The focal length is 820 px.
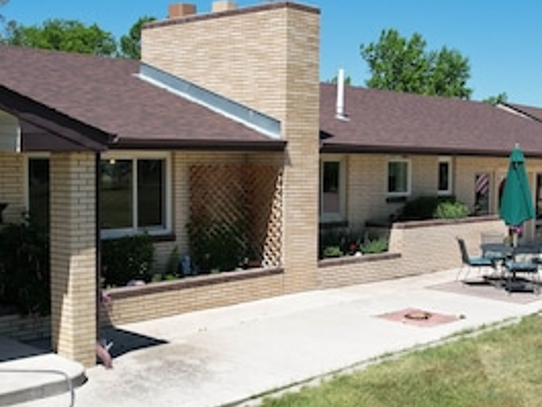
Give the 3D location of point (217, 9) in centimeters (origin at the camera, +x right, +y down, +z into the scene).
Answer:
(-105, -387, 1646)

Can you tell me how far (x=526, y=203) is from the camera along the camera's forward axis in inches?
640

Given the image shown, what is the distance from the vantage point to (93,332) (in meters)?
9.58

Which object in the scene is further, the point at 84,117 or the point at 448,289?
the point at 448,289

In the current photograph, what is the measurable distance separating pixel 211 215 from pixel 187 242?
2.34ft

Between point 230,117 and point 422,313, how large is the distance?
5.10 metres

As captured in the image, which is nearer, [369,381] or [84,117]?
[369,381]

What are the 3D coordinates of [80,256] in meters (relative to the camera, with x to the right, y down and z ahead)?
(-2.15, 0.60, 9.37)

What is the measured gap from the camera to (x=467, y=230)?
19.5 metres

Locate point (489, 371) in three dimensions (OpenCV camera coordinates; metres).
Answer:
(2.65, 2.03, 9.78)

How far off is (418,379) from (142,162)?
673cm

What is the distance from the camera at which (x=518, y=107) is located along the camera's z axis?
32.1 m

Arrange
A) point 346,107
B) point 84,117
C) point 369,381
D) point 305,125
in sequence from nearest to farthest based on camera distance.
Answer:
point 369,381 → point 84,117 → point 305,125 → point 346,107

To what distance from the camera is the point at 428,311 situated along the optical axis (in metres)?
13.4

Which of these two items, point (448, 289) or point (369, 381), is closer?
point (369, 381)

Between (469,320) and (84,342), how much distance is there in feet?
20.4

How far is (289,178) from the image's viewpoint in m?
14.8

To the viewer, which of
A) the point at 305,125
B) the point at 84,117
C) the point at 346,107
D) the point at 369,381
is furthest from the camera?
the point at 346,107

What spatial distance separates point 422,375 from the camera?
9537 millimetres

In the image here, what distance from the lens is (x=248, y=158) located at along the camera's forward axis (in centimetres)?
1539

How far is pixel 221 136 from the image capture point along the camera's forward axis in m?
13.8

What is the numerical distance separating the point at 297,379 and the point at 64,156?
3.66 meters

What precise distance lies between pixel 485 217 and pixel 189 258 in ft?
29.8
